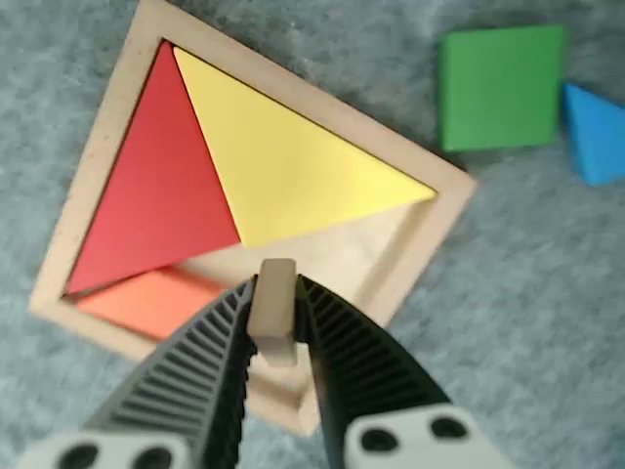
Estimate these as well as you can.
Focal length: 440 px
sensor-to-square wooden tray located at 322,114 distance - 0.14 m
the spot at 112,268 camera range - 0.16 m
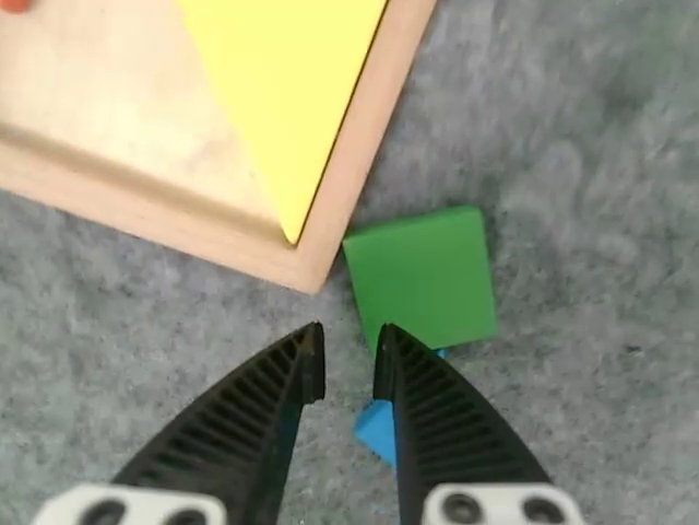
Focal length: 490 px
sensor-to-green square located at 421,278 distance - 0.13 m
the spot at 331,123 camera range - 0.12 m
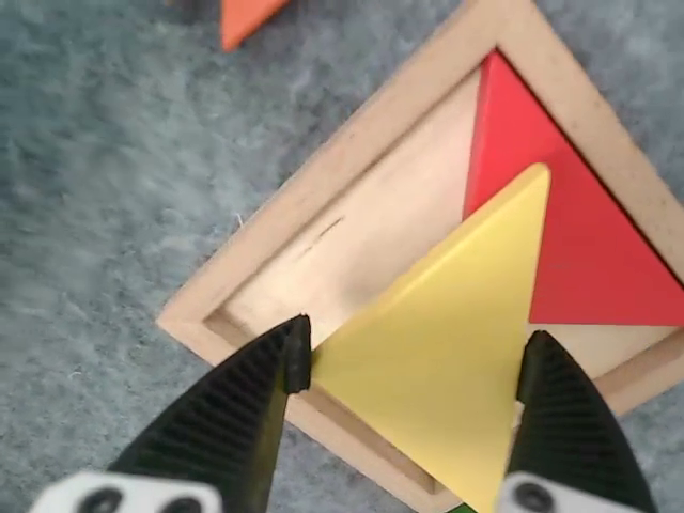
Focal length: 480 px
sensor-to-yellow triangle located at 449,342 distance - 0.11 m
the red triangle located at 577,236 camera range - 0.12 m
